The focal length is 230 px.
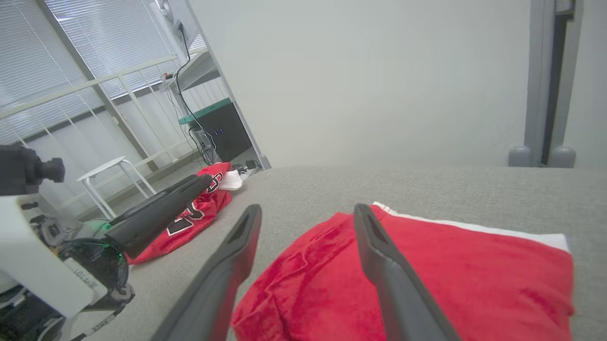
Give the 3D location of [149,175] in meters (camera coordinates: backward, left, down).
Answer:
(-2.748, 1.805, -0.165)

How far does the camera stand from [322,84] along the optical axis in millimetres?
737

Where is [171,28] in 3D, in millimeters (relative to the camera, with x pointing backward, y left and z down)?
(-1394, 797, -984)

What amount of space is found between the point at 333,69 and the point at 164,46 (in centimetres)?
291.0

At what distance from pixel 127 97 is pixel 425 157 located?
10.372 feet

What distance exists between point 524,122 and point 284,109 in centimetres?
70.3

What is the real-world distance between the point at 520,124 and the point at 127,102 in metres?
3.34

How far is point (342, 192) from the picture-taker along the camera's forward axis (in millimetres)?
348

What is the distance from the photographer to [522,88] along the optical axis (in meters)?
0.45

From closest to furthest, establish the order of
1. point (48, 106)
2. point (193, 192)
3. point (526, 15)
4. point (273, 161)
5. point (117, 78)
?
point (193, 192)
point (526, 15)
point (273, 161)
point (48, 106)
point (117, 78)

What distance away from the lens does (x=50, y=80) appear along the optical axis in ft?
7.05

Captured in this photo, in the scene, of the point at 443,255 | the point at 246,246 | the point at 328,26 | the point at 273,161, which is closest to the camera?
the point at 246,246

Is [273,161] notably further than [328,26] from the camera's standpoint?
Yes

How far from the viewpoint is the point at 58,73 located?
7.185ft

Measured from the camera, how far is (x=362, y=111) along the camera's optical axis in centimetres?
70.1

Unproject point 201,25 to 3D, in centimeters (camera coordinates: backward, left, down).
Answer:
(-90.4, 39.7, -64.6)

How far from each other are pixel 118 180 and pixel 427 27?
9.279 ft

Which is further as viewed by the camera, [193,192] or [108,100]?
[108,100]

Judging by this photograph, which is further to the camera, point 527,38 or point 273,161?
point 273,161

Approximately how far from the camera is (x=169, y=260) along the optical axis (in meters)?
0.37

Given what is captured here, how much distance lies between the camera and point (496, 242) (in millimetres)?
146

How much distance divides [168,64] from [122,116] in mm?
812

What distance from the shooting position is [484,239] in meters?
0.15
